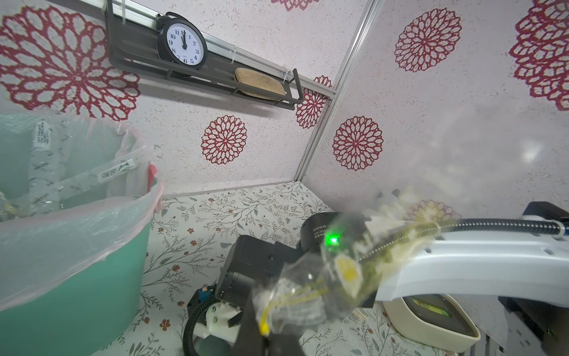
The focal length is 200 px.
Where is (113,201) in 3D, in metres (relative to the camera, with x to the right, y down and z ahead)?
(-0.140, 0.021, 0.179)

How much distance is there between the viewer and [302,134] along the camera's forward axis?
0.878 metres

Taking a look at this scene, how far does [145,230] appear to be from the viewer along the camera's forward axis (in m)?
0.226

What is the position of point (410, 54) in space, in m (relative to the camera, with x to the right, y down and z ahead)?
(0.466, -0.377, 0.661)

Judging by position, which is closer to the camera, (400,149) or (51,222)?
(51,222)

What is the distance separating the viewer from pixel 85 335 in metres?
0.251

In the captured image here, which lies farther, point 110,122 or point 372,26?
point 372,26

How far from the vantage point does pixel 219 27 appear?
48.1 cm

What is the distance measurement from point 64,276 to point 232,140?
554mm

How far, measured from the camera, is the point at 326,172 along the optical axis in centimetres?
92.8

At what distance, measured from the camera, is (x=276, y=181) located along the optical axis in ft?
3.034

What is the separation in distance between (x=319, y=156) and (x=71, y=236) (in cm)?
89.3

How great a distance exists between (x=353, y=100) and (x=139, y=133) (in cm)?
77.7

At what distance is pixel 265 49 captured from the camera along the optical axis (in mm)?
580

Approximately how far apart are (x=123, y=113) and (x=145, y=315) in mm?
398

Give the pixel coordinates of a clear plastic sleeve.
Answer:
(308, 295)

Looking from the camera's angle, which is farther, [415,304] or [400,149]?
[400,149]

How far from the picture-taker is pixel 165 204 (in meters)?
0.564
